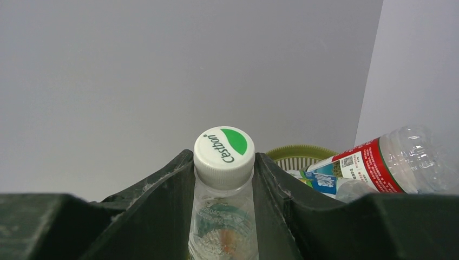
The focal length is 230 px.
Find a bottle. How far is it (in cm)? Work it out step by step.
Pixel: (218, 146)
Endpoints: (194, 193), (252, 192)
Size in pixels = √((252 − 194)² + (193 − 192)²) = 58 px
True size ≈ 3.2 cm
Depth = focal length × true size ÷ size in pixels = 230 × 3.2 ÷ 58 = 12.7 cm
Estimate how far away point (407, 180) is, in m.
0.207
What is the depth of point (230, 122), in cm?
45.8
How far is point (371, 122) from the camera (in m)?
0.460
